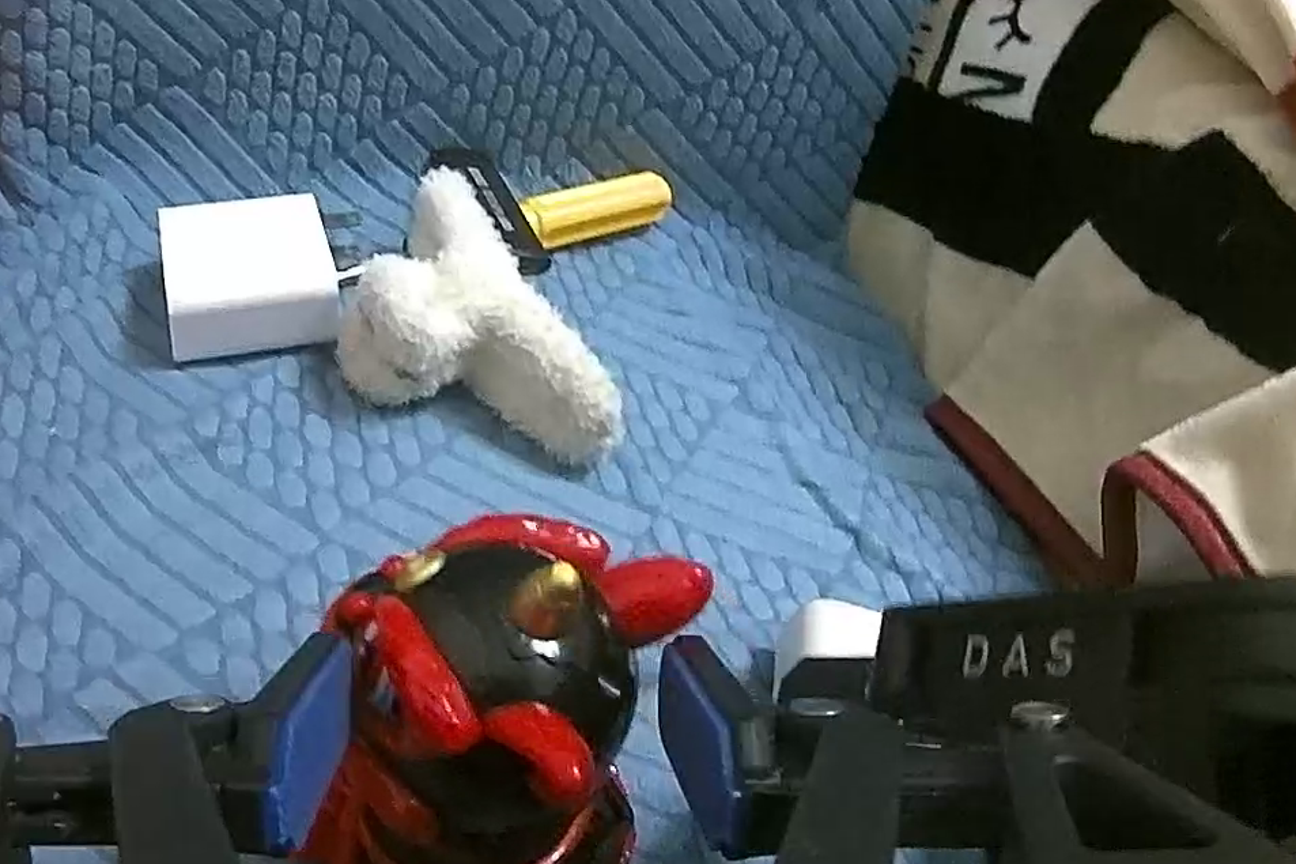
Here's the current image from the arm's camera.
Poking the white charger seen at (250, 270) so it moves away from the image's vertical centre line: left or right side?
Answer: right
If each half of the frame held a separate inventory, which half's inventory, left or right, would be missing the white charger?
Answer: right
